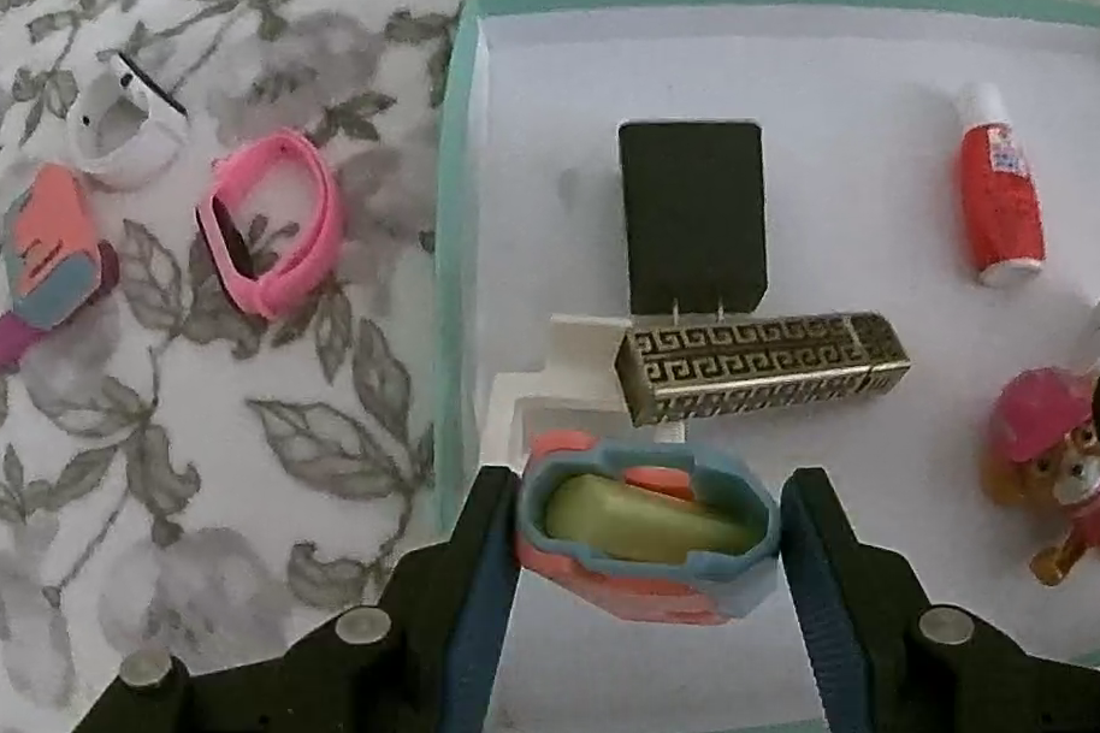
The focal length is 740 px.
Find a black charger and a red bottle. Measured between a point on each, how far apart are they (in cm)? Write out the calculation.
Black charger: pixel (692, 213), depth ~ 20.0 cm
Red bottle: pixel (999, 195), depth ~ 21.5 cm
Offset in the image plane ~ 10.0 cm
Depth offset = 21.5 - 20.0 = 1.5 cm
Total distance = sqrt(offset in the image plane**2 + depth offset**2) = sqrt(10.0**2 + 1.5**2) = 10.1 cm
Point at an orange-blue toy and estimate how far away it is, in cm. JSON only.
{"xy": [48, 243], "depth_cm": 19.2}
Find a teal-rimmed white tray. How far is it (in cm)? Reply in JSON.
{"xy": [457, 219], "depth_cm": 20.4}
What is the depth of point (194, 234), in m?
0.228
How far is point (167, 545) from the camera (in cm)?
19.2
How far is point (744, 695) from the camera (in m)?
0.182
